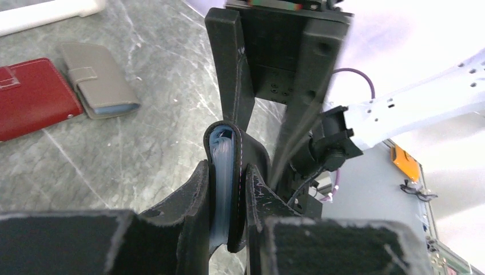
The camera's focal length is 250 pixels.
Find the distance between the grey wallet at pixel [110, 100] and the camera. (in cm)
I'd estimate 32.3 cm.
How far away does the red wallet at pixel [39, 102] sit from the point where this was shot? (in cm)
That's 28.6 cm.
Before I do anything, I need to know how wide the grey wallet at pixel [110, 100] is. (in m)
roughly 0.069 m
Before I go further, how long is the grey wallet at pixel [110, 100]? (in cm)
around 11.2 cm
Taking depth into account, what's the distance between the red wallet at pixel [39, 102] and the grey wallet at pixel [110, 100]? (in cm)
Estimated: 7.4 cm.
